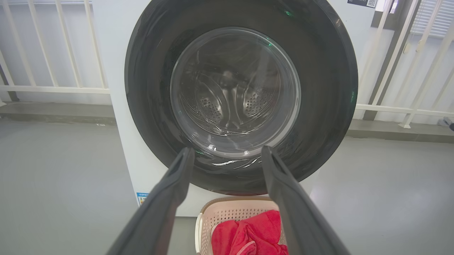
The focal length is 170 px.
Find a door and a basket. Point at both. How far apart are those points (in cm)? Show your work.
Door: at (326, 88), depth ≈ 36.8 cm
Basket: at (219, 216), depth ≈ 54.7 cm
Difference across the image ≈ 44.2 cm
Depth difference = 54.7 − 36.8 = 17.9 cm
Total distance = √(difference across the image² + depth difference²) = √(44.2² + 17.9²) = 47.7 cm
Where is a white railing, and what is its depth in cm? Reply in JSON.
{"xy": [53, 88], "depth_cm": 114.2}
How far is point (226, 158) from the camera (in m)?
0.481
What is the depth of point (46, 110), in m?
1.172
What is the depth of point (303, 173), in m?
0.439
